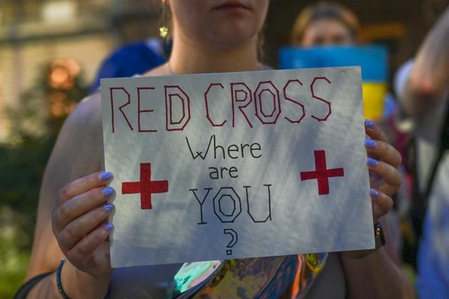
> Looking at this photo, what's the depth of the spot at [358, 216]? (in cm)
114.2 cm
> Determine whether the ukrainian flag at [346, 58] is positioned at a distance of less than 300 cm from the camera.
Yes
> Guess how far the handwritten sign at [236, 166] is from the lens. (in cm)
113.6 cm
